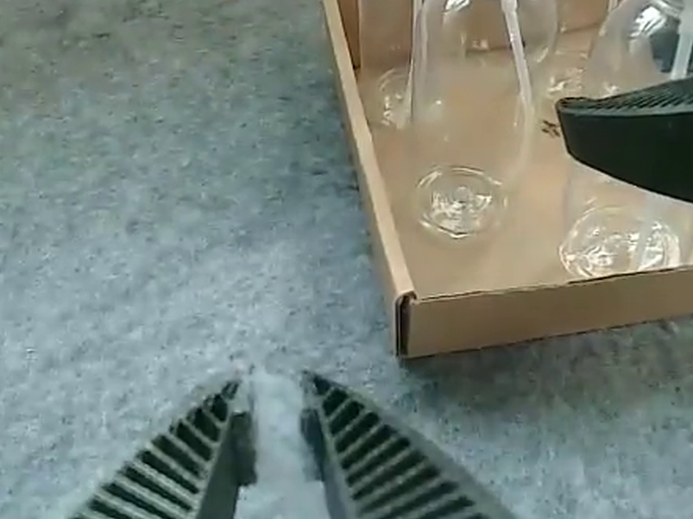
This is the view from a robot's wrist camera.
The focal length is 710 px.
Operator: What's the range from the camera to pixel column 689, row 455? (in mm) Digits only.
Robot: 222
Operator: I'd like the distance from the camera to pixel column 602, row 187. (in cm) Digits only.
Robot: 24.0
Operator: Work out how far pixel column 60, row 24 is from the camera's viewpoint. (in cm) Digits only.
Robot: 35.8
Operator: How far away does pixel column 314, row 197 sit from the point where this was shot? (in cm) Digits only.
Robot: 28.6
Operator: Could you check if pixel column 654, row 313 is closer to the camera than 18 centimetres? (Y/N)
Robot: N
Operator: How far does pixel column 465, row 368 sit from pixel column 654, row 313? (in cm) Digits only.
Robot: 6.5
